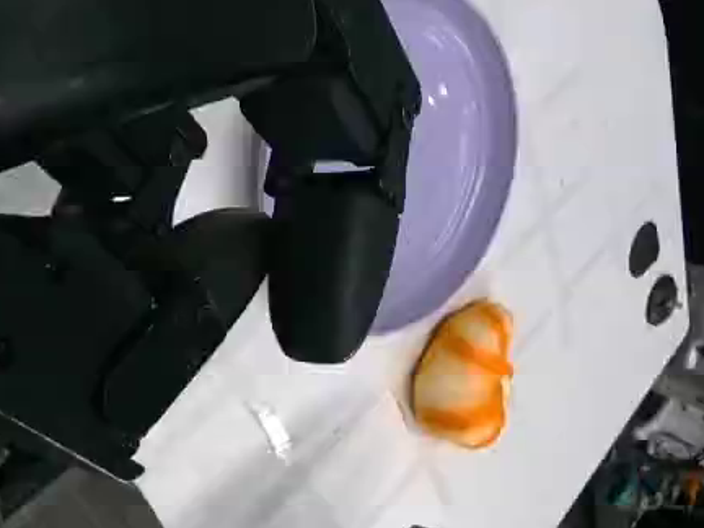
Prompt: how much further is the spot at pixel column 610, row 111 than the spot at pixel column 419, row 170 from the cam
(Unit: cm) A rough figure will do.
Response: 15

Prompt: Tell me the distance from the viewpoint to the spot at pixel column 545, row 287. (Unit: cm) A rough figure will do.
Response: 54

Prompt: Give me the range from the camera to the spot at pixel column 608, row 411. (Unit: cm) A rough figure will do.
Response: 69

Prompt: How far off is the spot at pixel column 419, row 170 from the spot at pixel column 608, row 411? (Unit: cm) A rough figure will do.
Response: 43

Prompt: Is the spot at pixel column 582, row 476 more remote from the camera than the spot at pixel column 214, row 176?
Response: Yep.

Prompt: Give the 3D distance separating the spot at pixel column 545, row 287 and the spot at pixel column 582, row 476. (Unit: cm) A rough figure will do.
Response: 26

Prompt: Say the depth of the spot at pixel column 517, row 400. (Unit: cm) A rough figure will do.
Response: 55

